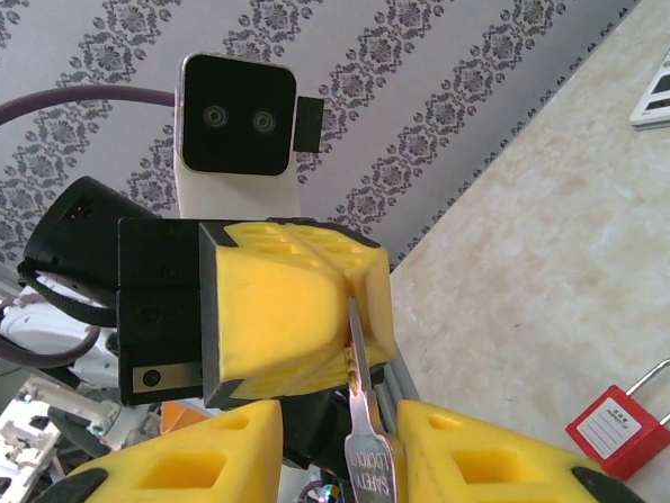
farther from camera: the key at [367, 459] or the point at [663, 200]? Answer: point at [663, 200]
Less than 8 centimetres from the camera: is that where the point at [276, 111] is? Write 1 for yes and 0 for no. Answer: 0
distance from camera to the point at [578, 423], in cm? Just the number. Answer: 28.9
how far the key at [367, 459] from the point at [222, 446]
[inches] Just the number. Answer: 1.3
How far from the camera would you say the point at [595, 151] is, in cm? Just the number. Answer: 45.7
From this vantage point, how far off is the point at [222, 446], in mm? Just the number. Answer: 71
